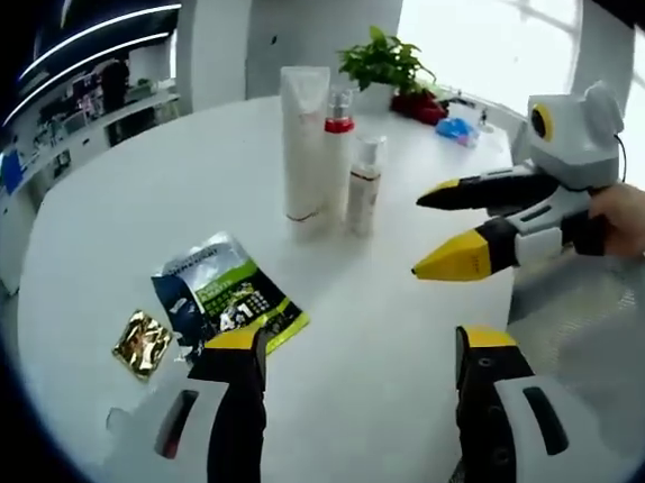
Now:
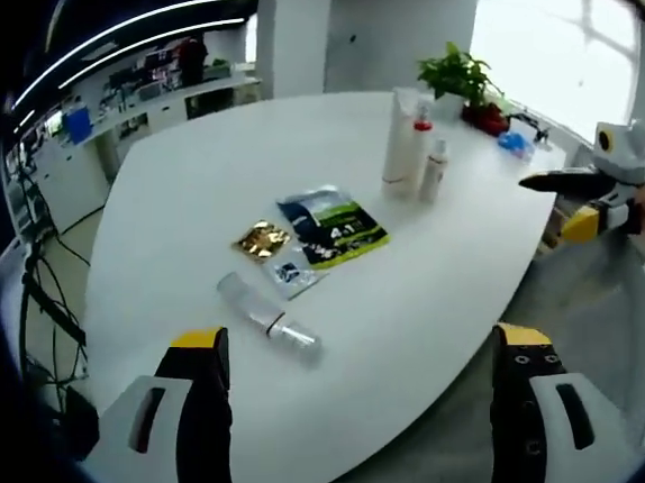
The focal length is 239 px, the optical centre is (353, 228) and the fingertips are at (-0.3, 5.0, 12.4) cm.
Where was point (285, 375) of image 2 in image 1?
out of view
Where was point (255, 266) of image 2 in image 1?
[139, 387]
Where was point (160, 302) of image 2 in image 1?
out of view
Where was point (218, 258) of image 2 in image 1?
[100, 374]
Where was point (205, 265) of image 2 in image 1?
[86, 387]
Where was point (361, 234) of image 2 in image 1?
[262, 318]
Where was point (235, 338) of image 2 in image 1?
out of view
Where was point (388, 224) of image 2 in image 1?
[302, 290]
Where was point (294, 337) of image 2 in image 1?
out of view
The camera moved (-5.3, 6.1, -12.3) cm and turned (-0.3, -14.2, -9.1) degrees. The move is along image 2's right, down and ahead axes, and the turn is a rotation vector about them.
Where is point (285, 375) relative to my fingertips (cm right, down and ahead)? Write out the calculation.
Match in image 1: out of view, so can't triangulate
Depth by eye: about 18.1 cm
Right of the camera: about -6.2 cm
Down from the camera: about 13.4 cm
From the fingertips = (right, down, depth) - fingertips = (-6.2, 13.4, 18.1) - (-0.3, 5.0, 12.4) = (-5.9, 8.4, 5.7) cm
Between the fingers? no
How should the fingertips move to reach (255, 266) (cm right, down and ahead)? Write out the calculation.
Match in image 1: (139, 387)
Lens distortion: too large to triangulate
Depth by eye: about 27.1 cm
Right of the camera: about -12.0 cm
Down from the camera: about 4.7 cm
From the fingertips = (right, down, depth) - fingertips = (-12.0, 4.7, 27.1) - (-0.3, 5.0, 12.4) = (-11.7, -0.3, 14.7) cm
Between the fingers? no
